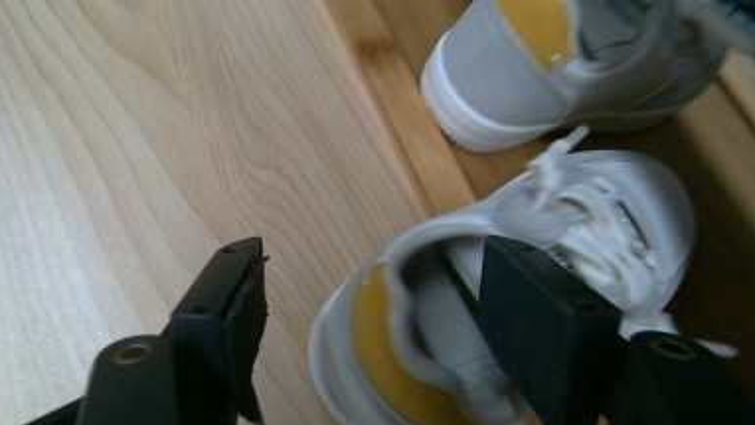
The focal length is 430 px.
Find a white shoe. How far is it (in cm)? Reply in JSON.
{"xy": [542, 66], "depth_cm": 15.8}
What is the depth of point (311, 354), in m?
0.166
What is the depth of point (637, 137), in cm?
22.9
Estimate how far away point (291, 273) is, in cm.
17.6
